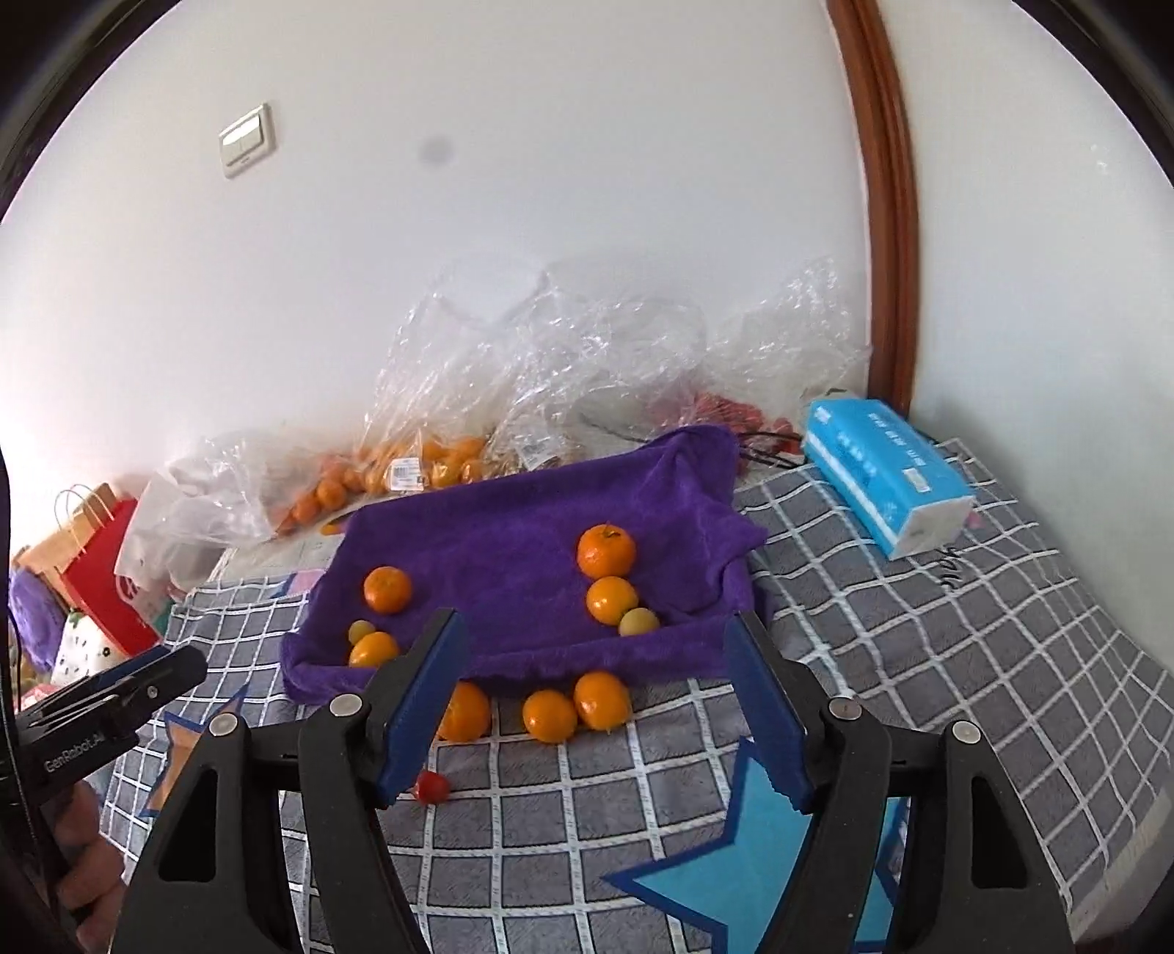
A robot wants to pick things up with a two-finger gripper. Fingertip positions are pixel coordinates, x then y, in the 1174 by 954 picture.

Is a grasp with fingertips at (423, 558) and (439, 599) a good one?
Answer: No

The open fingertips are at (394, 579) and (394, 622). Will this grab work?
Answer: Yes

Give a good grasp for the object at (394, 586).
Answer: [[369, 619], [420, 580]]

